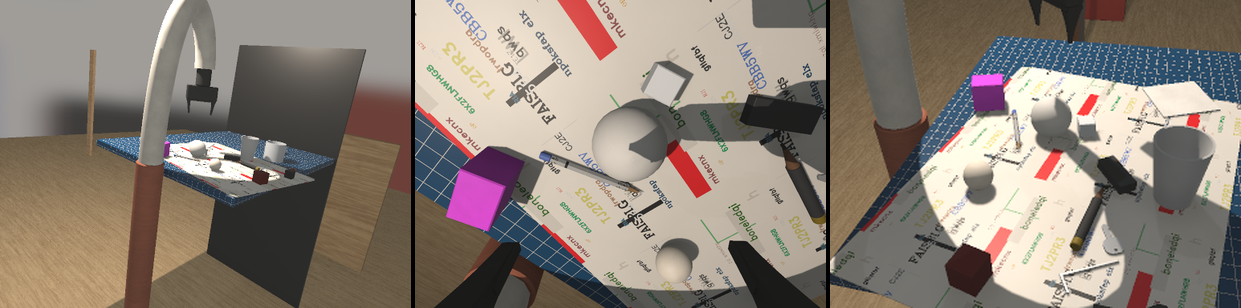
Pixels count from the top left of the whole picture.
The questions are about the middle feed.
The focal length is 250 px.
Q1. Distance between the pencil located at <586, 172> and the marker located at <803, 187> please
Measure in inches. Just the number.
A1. 9.1

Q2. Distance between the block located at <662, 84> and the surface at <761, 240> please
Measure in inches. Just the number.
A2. 9.5

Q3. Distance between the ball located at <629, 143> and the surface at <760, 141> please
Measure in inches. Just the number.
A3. 6.1

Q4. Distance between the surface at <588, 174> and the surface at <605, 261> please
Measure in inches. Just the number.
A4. 5.2

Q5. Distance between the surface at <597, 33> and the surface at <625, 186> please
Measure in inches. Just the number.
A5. 6.0

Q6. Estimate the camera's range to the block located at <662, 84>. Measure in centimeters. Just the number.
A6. 21.1

